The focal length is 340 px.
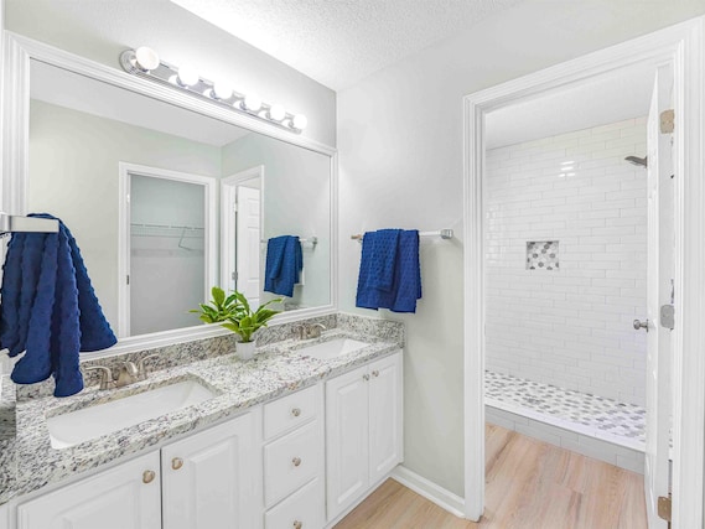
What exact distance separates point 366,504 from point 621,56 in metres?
2.35

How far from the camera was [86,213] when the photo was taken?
135 centimetres

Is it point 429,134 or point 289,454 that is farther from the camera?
point 429,134

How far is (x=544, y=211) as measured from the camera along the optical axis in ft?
10.2

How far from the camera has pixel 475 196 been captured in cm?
167

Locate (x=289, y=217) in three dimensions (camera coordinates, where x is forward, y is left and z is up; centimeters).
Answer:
(212, 39, 29)

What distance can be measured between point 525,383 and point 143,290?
10.6 feet

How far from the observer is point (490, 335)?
350 centimetres

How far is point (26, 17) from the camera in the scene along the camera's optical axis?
3.98 feet

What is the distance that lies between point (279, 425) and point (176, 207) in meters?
1.08

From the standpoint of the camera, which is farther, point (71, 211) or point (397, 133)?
point (397, 133)

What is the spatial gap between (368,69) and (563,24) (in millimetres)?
1040

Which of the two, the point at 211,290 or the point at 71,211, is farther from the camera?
the point at 211,290

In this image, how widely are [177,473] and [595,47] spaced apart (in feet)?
7.10

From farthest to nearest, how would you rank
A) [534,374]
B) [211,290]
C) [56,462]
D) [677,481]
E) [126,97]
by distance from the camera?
[534,374] → [211,290] → [126,97] → [677,481] → [56,462]

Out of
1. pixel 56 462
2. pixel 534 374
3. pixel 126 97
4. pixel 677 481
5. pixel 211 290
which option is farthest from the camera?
pixel 534 374

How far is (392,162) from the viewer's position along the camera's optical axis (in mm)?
2005

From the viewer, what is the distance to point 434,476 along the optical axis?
1851mm

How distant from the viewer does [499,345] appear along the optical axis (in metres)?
3.43

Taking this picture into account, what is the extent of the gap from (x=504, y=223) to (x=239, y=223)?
2665 mm

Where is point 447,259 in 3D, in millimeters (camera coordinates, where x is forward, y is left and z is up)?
(1780, -513, 26)

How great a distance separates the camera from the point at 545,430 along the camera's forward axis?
2.26 metres

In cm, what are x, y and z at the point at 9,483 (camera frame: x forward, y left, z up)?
(81, 78, -50)
